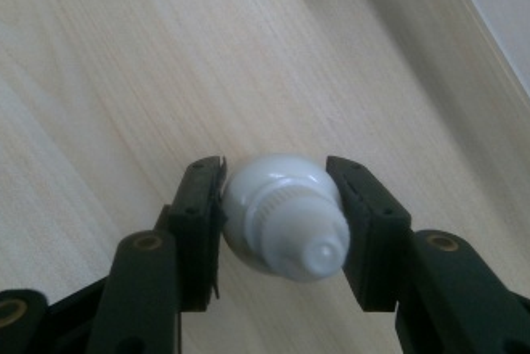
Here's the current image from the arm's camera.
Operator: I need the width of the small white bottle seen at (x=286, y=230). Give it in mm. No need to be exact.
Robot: 28 mm
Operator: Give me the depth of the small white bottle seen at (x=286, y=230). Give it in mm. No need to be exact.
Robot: 72 mm
